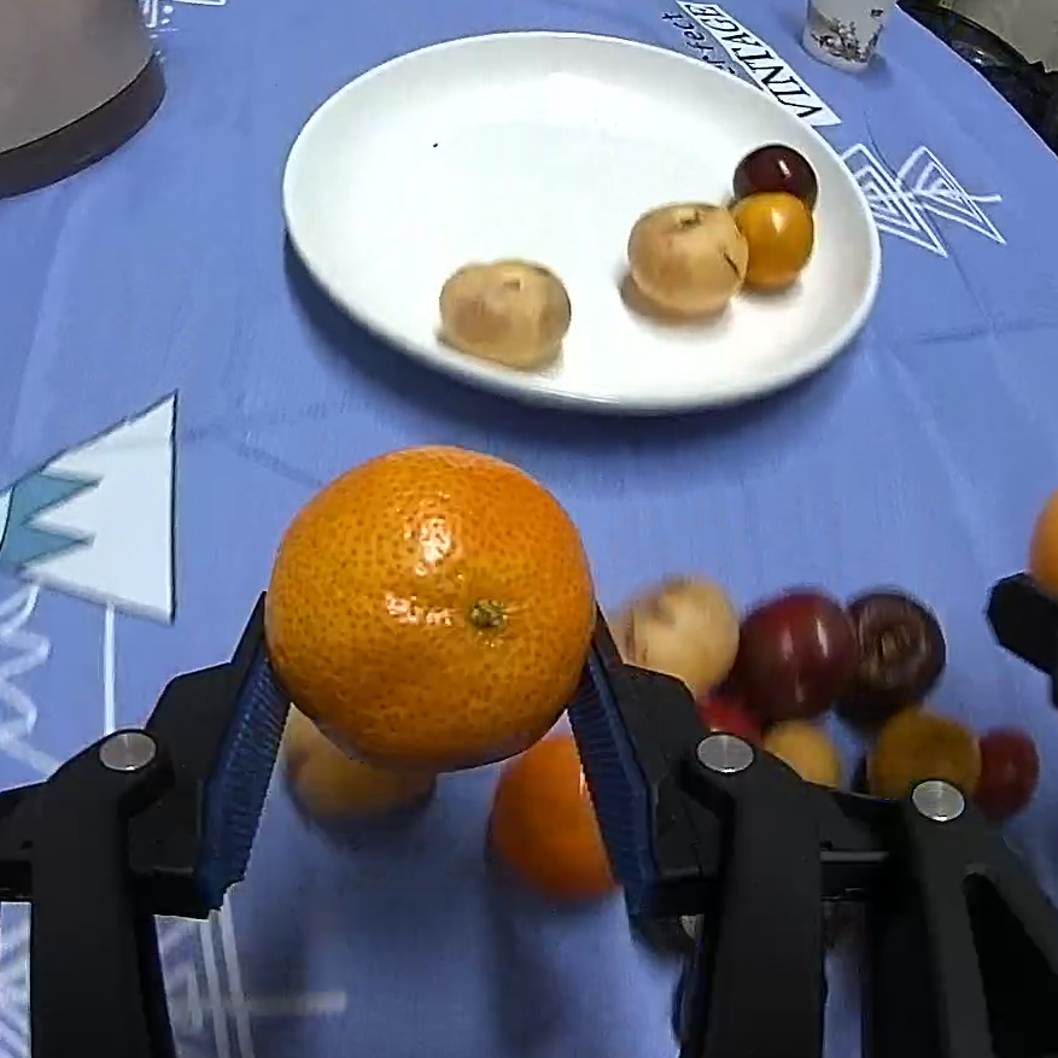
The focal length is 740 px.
- What would you say the width of the round orange mandarin is?
- It measures about 4.4 centimetres.
- How far is the white oval plate at pixel column 524, row 110 from the round orange mandarin at pixel column 430, row 607?
- I get 34.2 centimetres.
- The round orange mandarin is how far from the camera?
- The round orange mandarin sits about 8.7 centimetres away.
